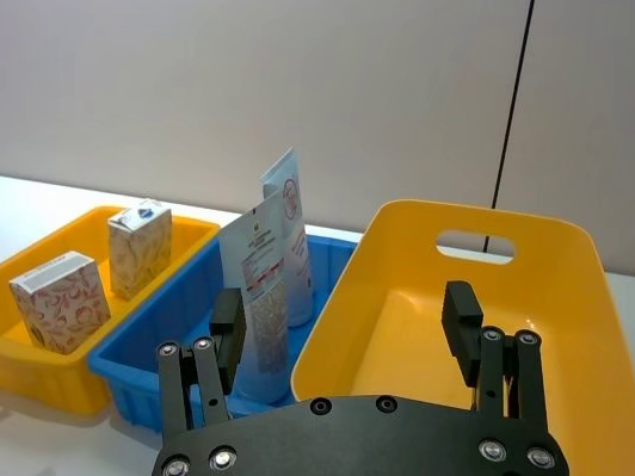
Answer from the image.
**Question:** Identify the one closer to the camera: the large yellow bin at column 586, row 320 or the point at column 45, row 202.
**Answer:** The large yellow bin at column 586, row 320.

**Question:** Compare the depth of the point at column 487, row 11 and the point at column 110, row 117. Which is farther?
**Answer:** The point at column 110, row 117.

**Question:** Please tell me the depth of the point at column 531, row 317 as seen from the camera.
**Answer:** 49.2cm.

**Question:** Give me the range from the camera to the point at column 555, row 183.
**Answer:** 56.7cm.

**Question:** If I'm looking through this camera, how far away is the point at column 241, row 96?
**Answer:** 64.1cm.

